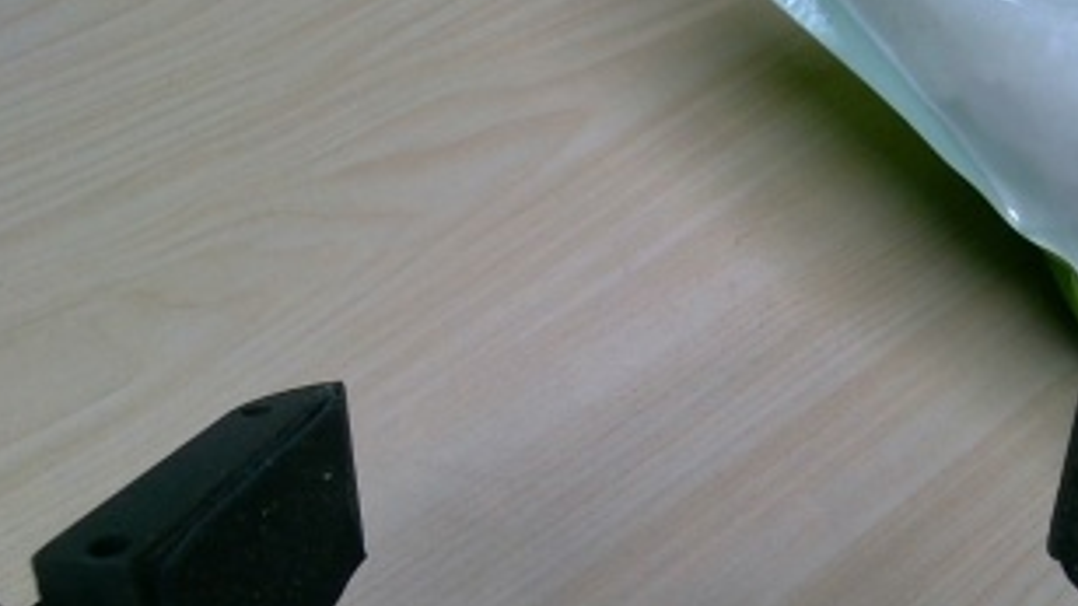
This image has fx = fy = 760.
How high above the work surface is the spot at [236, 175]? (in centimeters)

0

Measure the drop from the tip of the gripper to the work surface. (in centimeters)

5

